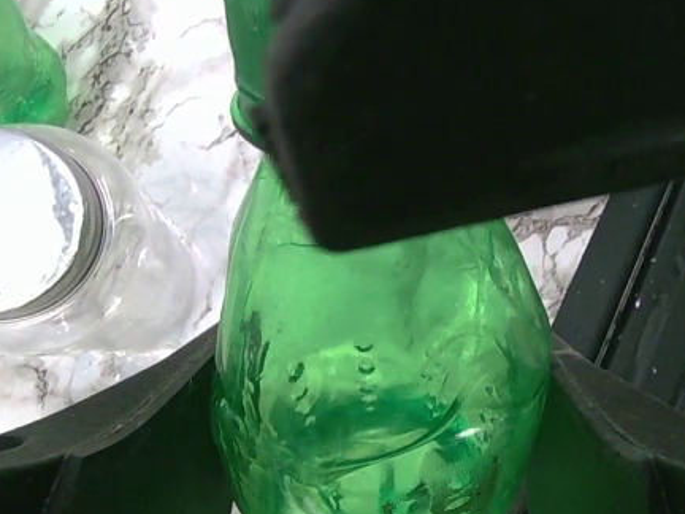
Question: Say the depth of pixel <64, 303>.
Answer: 7.2 in.

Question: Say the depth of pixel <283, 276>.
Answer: 3.3 in.

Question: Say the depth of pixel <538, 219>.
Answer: 12.8 in.

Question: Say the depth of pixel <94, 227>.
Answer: 7.2 in.

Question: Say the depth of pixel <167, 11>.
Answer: 12.7 in.

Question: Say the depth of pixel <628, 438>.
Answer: 2.9 in.

